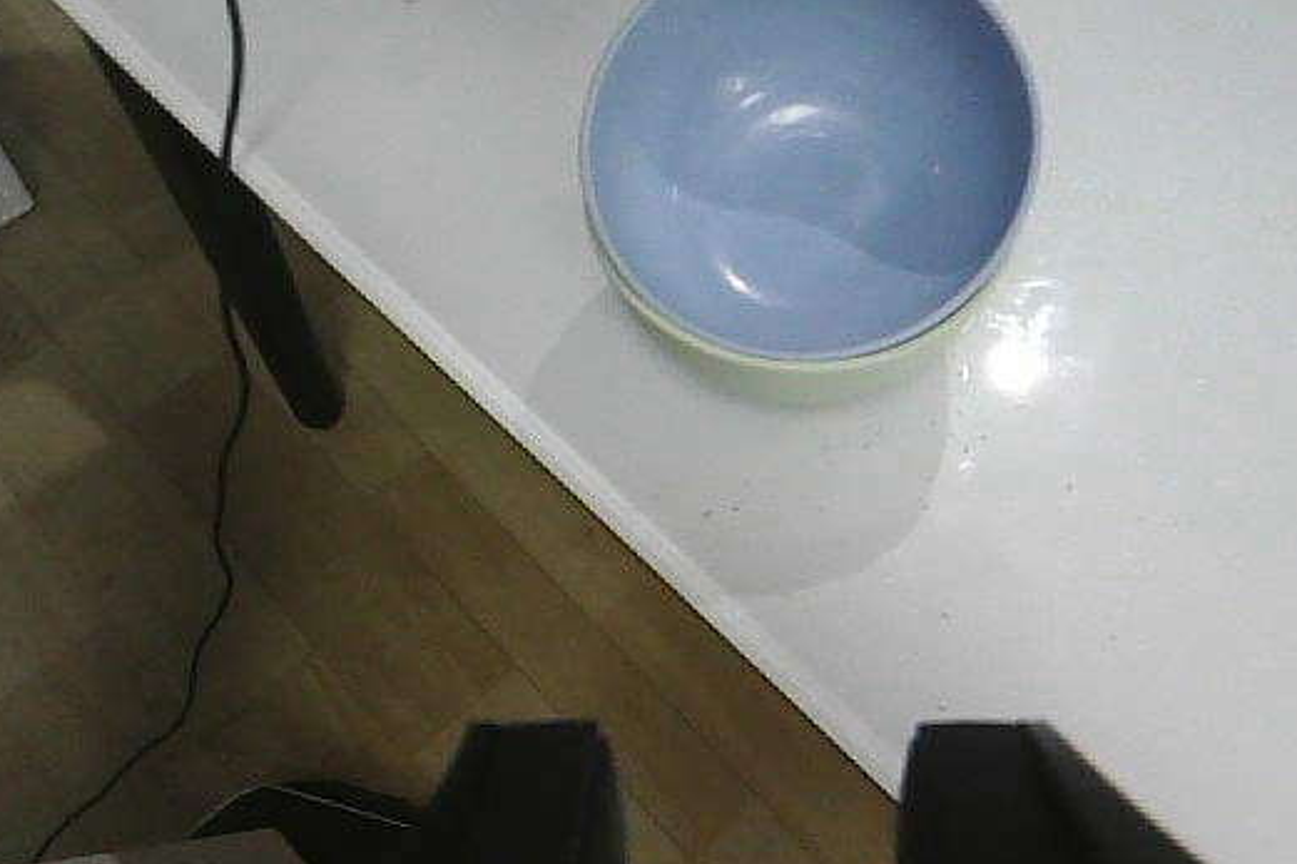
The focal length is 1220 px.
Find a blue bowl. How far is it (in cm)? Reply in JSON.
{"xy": [807, 138], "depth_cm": 41.8}
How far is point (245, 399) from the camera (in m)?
1.225
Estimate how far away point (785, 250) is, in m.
0.412
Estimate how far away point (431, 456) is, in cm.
121.2
